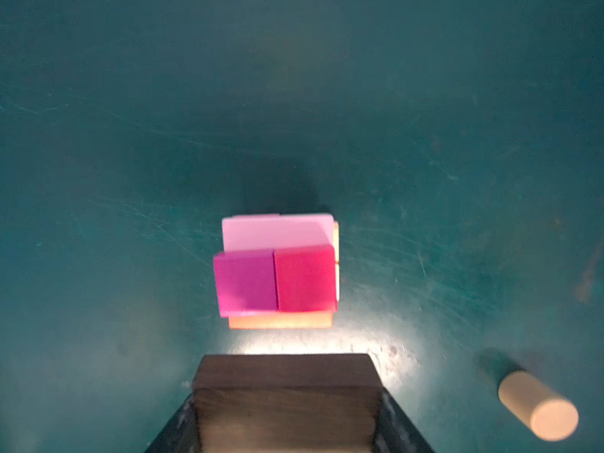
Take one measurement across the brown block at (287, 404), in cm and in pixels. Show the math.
Physical span: about 5.8 cm
Edges: (196, 405), (379, 404)
Apparent span = sqrt((379 - 196)^2 + (405 - 404)^2) = 183 px
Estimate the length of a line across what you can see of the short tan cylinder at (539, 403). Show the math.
Physical span: about 2.8 cm
Edges: (525, 424), (550, 388)
Apparent span = sqrt((550 - 525)^2 + (424 - 388)^2) = 44 px
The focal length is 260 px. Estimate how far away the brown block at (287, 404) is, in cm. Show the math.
Distance from the camera = focal length * physical span / apparent span = 260 * 5.8 / 183 = 8.2 cm
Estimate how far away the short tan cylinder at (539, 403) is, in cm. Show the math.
Distance from the camera = focal length * physical span / apparent span = 260 * 2.8 / 44 = 16.5 cm
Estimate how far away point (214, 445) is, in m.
0.086
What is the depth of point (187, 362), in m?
0.207
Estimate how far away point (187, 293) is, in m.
0.196
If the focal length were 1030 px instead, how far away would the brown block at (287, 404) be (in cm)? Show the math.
Distance from the camera = focal length * physical span / apparent span = 1030 * 5.8 / 183 = 32.6 cm
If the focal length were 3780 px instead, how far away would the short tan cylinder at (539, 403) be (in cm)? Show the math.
Distance from the camera = focal length * physical span / apparent span = 3780 * 2.8 / 44 = 240.5 cm
